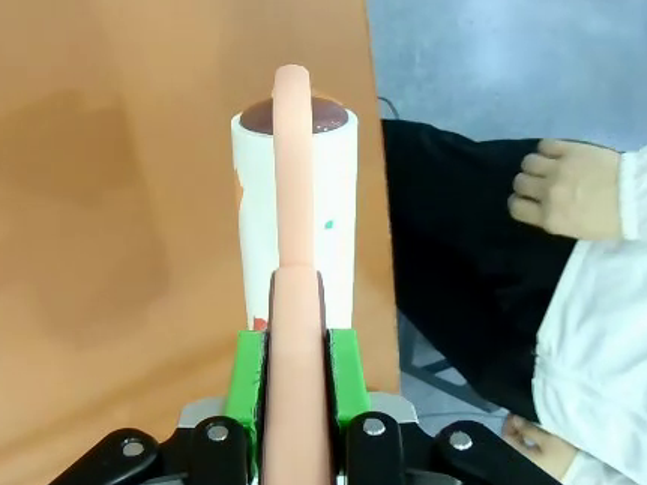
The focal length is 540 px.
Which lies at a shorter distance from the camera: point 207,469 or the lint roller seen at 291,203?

Point 207,469.

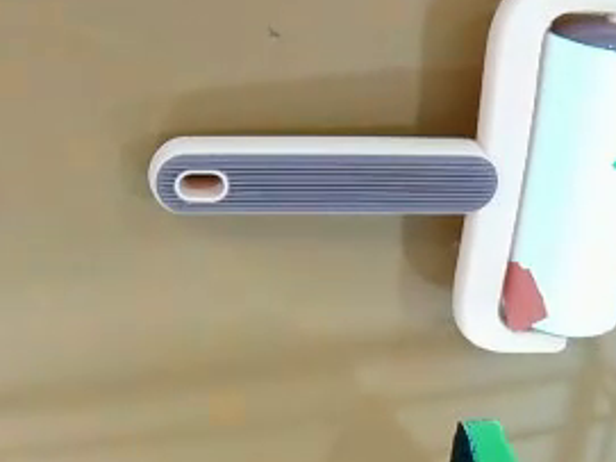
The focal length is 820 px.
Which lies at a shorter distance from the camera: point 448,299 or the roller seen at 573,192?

The roller seen at 573,192.

